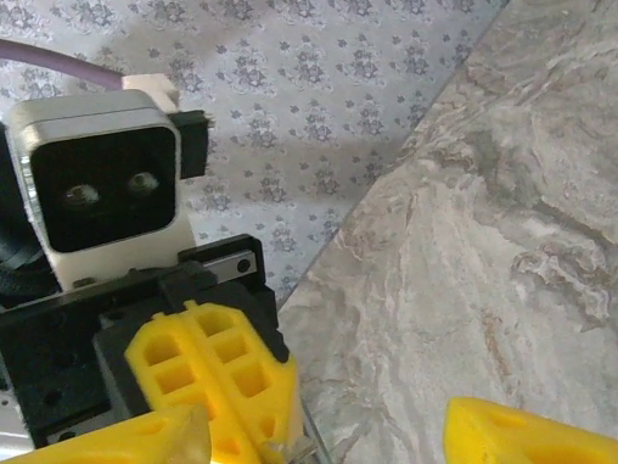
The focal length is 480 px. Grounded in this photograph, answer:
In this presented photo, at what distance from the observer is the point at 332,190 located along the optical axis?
766 millimetres

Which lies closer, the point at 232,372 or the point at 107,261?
the point at 232,372

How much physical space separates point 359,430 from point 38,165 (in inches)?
17.07

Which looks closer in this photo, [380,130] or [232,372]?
[232,372]

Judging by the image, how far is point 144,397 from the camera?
5.14 inches

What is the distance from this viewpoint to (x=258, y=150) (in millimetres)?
707

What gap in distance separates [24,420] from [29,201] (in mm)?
79

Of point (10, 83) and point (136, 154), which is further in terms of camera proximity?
point (10, 83)

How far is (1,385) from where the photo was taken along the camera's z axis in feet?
0.906

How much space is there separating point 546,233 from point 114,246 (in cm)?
38.4

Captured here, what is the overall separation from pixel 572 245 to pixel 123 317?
37.4 centimetres

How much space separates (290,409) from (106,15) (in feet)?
1.988

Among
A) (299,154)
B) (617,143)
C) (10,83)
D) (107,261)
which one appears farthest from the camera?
(299,154)

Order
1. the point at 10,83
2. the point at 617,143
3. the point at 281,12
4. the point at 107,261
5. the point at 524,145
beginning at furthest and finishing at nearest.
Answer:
1. the point at 281,12
2. the point at 10,83
3. the point at 524,145
4. the point at 617,143
5. the point at 107,261

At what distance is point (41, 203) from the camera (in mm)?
134

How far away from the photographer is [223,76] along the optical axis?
2.152 ft

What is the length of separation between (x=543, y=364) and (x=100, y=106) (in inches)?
14.22

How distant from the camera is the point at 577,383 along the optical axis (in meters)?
0.338

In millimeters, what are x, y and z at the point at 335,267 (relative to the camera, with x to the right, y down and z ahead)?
(37, 50, 668)

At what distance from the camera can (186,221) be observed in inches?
7.25

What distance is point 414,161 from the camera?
0.650 m

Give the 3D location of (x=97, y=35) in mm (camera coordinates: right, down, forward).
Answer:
(-261, -242, 595)

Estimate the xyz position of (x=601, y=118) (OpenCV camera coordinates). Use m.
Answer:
(0.277, -0.107, 0.441)
